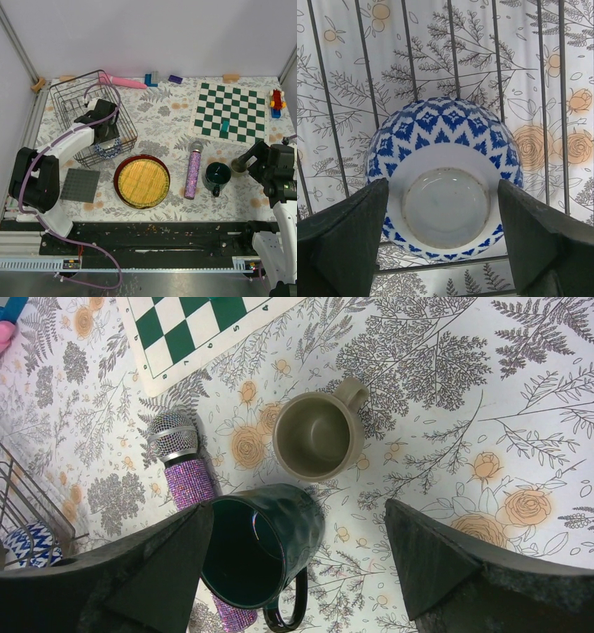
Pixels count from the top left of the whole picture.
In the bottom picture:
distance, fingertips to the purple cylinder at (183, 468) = 0.195 m
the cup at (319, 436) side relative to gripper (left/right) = Right
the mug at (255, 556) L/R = Left
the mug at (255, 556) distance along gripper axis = 0.042 m
